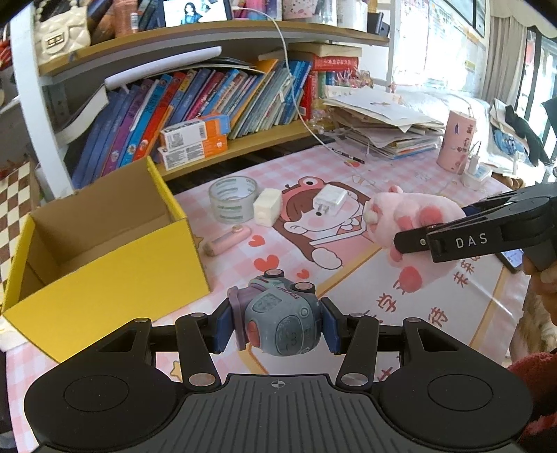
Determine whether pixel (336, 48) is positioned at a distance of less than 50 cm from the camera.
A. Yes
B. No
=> B
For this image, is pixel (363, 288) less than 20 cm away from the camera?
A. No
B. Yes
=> A
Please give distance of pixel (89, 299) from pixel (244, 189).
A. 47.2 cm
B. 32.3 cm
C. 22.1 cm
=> B
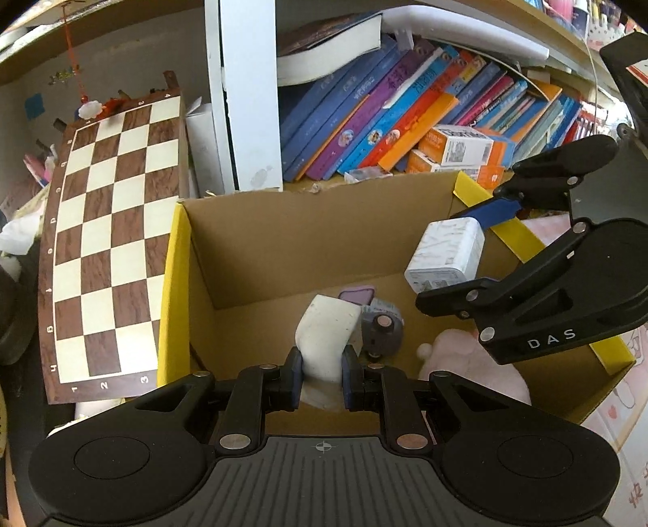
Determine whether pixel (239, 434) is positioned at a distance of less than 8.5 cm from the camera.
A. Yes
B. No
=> A
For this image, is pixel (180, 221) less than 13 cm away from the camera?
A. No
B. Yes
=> A
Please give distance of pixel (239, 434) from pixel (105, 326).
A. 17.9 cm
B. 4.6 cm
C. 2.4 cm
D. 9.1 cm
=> A
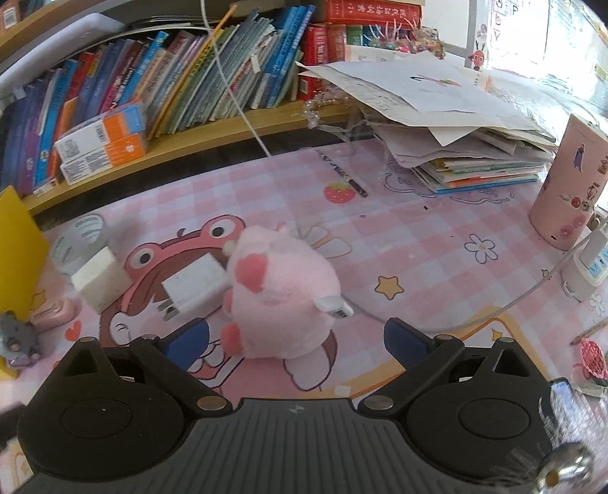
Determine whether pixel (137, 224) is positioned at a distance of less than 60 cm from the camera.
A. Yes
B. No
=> A
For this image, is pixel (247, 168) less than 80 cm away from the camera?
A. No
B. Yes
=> B
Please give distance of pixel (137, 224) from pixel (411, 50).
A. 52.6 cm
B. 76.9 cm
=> A
